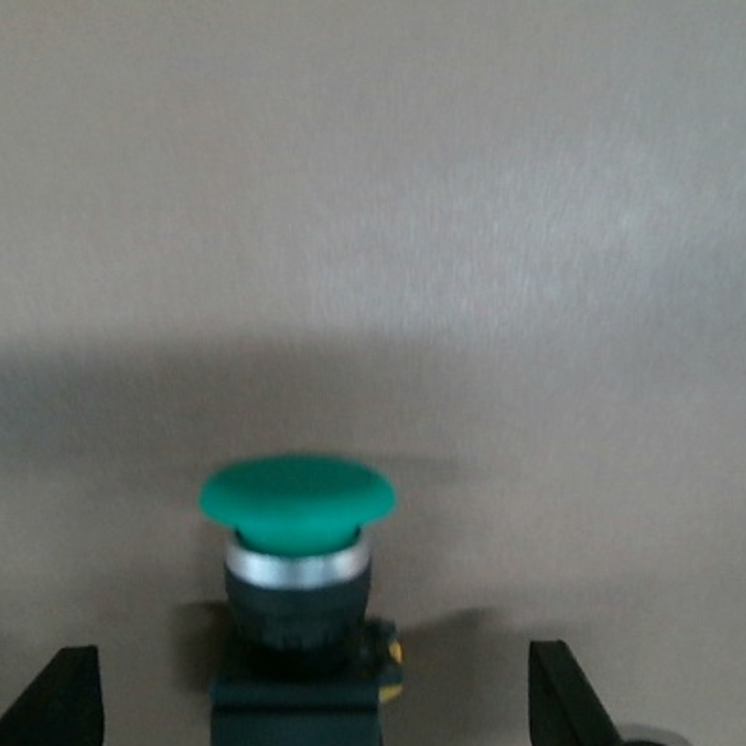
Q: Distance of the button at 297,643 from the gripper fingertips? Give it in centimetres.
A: About 2.7 cm.
